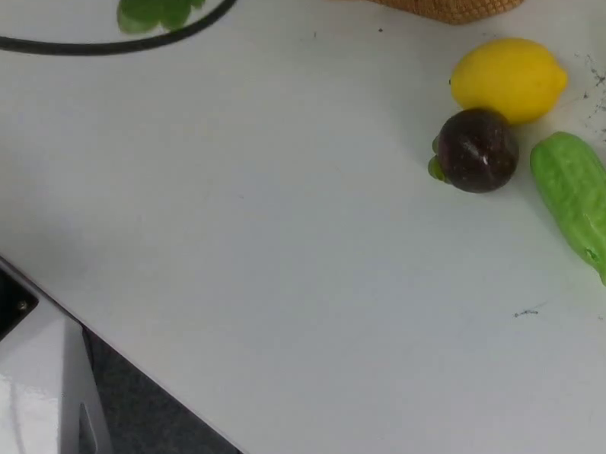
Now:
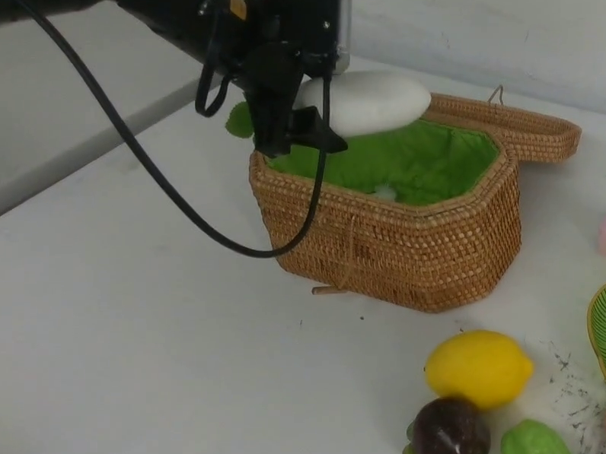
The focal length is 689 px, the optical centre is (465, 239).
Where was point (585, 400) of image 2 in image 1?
out of view
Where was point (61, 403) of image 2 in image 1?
[75, 117]
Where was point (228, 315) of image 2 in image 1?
[237, 28]
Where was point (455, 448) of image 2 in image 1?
[482, 159]
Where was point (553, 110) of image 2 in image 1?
out of view
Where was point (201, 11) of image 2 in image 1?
moved
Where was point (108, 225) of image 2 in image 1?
out of view
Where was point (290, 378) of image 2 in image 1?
[308, 93]
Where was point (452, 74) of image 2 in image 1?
out of view
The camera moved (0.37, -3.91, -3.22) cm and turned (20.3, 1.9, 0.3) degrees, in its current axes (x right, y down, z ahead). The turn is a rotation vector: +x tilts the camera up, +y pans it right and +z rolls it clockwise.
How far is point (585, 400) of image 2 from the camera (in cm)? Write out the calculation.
Same point in image 1: out of view, so can't triangulate
Depth ~ 59.8 cm
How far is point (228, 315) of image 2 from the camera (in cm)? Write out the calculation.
Same point in image 1: (237, 28)
Lens distortion: small
With the camera's turn undone = (237, 28) rotated by (-20.3, -1.9, -0.3) degrees = (221, 279)
Parallax in y = 279 - 315 = -36 px
Pixels from centre = 279 - 239 = 40 px
Depth = (focal length * move down - pixels from centre * move ahead) / parallax = (689 * (-3.91) - 40 * (-3.22)) / (-36) = (-2693.99 - (-128.8)) / (-36) = -2565.19 / (-36) = 71.3 cm
